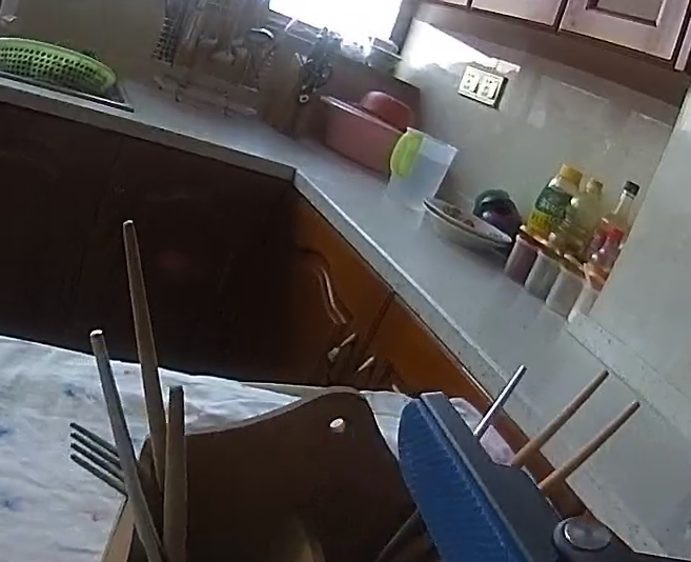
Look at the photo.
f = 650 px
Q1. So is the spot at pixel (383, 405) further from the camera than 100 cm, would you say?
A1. no

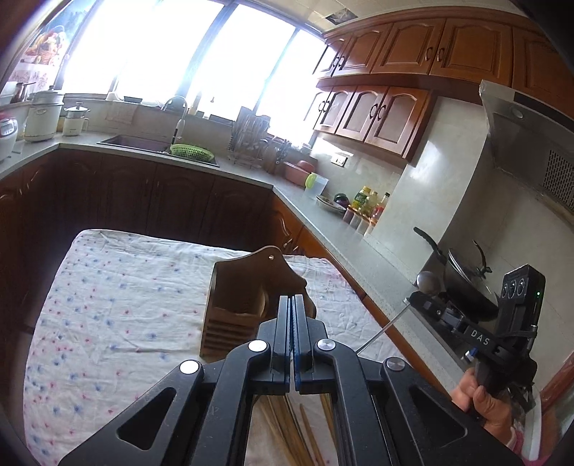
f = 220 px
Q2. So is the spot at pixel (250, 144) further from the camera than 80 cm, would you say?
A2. yes

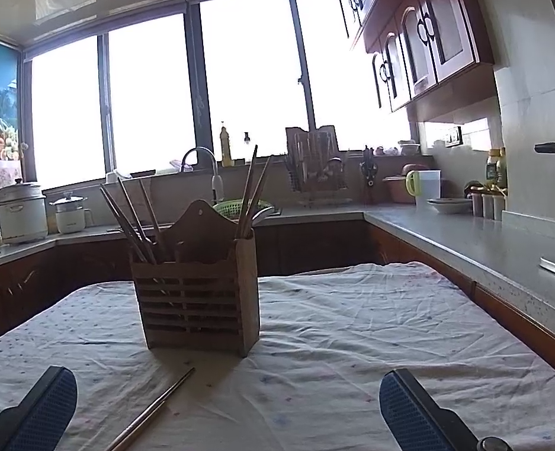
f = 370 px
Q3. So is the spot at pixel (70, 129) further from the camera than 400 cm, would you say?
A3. no

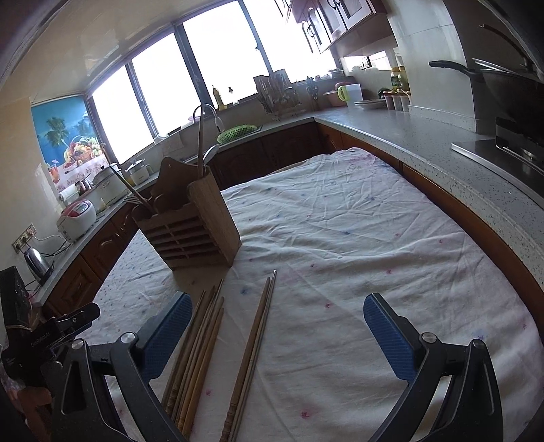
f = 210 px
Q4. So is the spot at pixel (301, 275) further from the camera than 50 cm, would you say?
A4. no

